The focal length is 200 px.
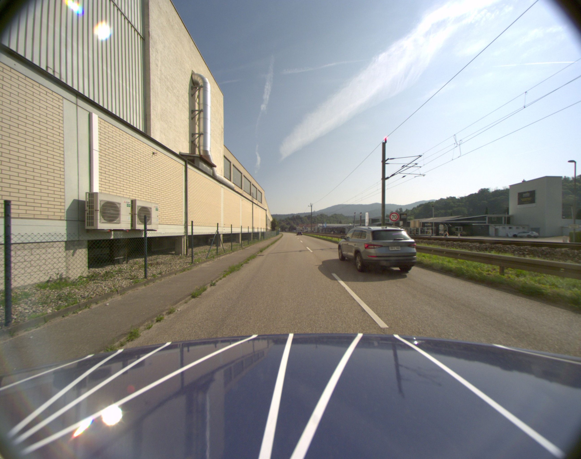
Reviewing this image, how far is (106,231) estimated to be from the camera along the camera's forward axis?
5.56 m

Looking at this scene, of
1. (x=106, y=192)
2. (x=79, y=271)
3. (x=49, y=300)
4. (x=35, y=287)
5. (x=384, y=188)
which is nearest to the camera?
(x=49, y=300)

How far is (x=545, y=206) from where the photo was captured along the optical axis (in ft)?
163

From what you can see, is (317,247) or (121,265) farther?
(317,247)

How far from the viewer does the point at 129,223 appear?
649 cm

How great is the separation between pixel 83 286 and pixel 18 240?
1612mm

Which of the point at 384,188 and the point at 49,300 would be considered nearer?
the point at 49,300

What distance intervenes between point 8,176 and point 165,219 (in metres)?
4.86

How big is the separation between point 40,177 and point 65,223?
1123mm

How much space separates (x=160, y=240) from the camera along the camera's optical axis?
10246 millimetres

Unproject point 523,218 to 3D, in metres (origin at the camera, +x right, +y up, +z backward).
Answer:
(61.37, 3.46, -53.89)

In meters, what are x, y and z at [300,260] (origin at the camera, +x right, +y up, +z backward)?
(0.55, -1.72, -12.05)

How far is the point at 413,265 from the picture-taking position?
15.5 feet

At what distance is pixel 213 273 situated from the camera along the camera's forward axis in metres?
8.07

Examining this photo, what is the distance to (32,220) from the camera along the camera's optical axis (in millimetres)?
4422

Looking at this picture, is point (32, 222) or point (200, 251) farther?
point (200, 251)

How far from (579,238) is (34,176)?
112 feet

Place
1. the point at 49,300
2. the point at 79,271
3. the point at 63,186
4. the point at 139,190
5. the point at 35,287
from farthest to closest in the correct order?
the point at 139,190
the point at 79,271
the point at 63,186
the point at 35,287
the point at 49,300

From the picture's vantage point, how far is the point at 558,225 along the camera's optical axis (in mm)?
49815

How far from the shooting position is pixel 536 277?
4.78 m

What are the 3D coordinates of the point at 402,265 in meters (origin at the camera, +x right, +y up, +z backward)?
(2.59, -0.79, -4.79)

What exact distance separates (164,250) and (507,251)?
17.5 meters

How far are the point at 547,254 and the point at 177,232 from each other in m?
16.1
